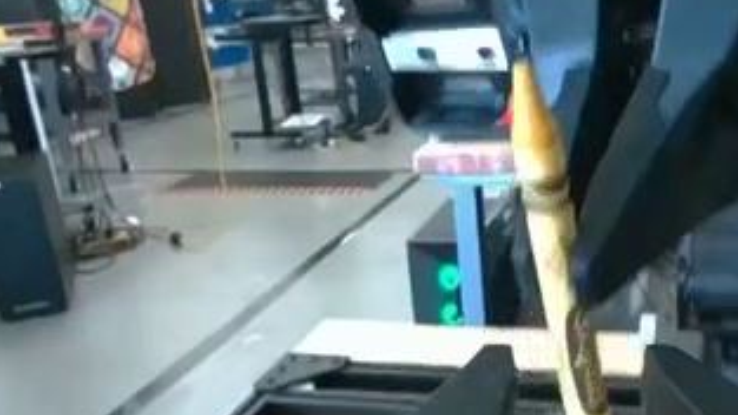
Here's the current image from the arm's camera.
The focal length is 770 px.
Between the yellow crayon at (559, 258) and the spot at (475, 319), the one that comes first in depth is the yellow crayon at (559, 258).
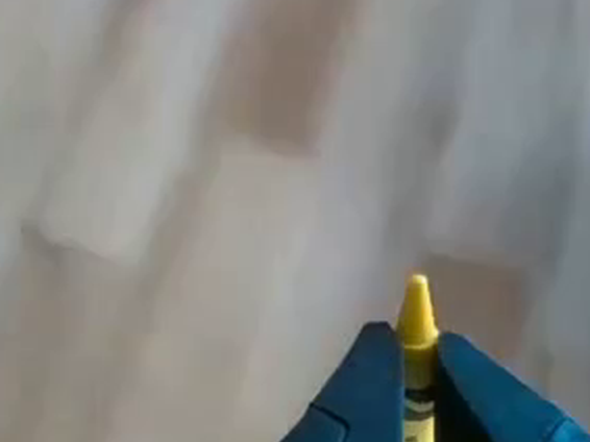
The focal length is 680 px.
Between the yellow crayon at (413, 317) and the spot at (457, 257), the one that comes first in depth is the yellow crayon at (413, 317).
